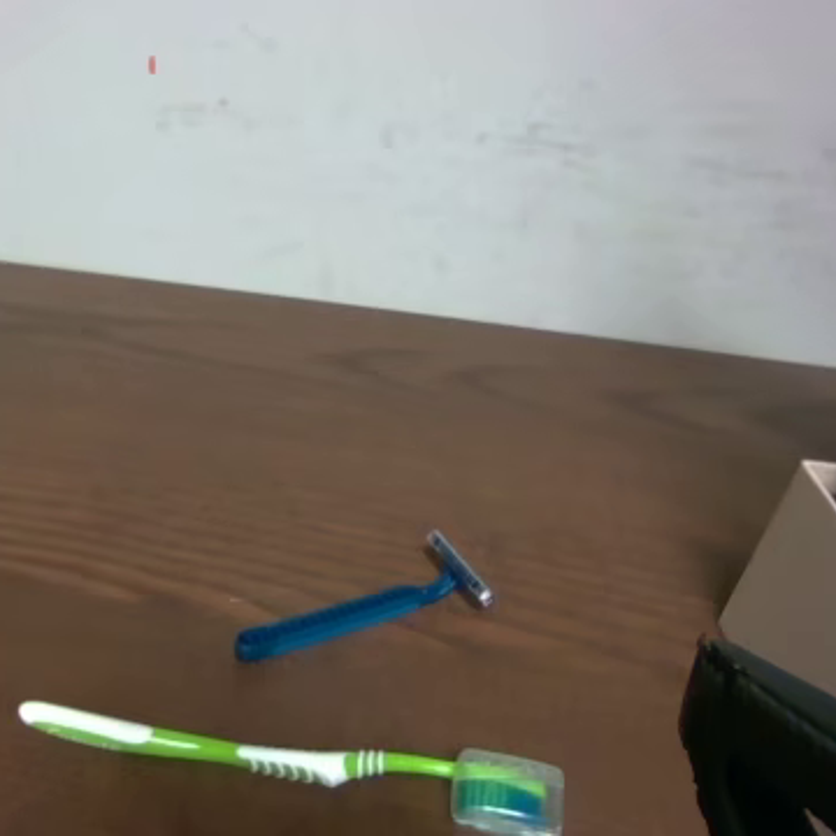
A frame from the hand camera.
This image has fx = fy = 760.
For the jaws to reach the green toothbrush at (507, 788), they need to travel 6.8 centimeters to the right, 15.0 centimeters down and 10.1 centimeters forward.
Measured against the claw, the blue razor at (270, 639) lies left.
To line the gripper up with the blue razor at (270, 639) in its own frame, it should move 1.5 centimeters to the left and 14.4 centimeters down.
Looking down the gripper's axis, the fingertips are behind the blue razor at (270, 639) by 16.6 centimeters.
